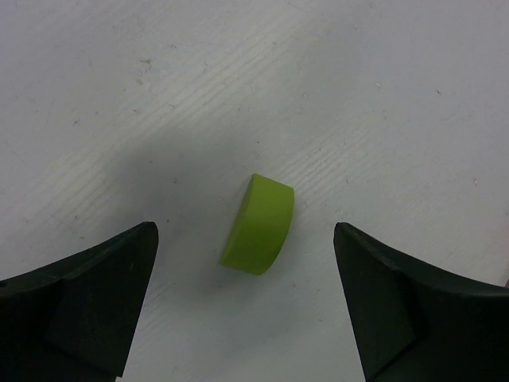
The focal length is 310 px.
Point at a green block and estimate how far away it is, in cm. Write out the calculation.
Pixel: (260, 228)
Edge pixels: (244, 270), (278, 183)
Apparent size = sqrt((278 - 244)**2 + (270 - 183)**2) = 93 px
Physical size ~ 5.0 cm
Depth = focal length * physical size / apparent size = 310 * 5.0 / 93 = 16.7 cm
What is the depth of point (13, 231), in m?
0.146
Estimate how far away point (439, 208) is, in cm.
20.3
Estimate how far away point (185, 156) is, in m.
0.159
